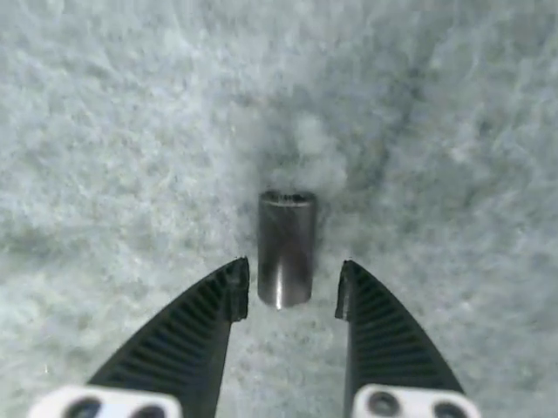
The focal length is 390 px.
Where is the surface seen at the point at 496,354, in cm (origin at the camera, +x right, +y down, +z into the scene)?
(7.6, 5.3, 14.3)

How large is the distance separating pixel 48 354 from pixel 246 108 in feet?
0.404

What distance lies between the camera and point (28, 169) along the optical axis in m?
0.131

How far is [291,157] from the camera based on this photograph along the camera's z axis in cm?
12.5

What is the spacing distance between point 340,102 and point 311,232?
41 millimetres

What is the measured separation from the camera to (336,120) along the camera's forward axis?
12.1 cm

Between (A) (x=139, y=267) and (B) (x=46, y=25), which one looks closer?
(B) (x=46, y=25)

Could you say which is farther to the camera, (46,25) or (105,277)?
(105,277)

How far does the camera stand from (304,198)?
12.6cm

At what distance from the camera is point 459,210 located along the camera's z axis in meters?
0.127

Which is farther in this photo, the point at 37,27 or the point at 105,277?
the point at 105,277

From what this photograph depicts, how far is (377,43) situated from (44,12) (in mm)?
99

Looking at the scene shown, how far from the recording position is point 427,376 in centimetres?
8.2

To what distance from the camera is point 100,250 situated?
139 millimetres

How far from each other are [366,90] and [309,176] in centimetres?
3.1

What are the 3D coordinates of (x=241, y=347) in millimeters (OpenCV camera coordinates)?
(-17, 52, 148)

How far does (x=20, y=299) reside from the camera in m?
0.146
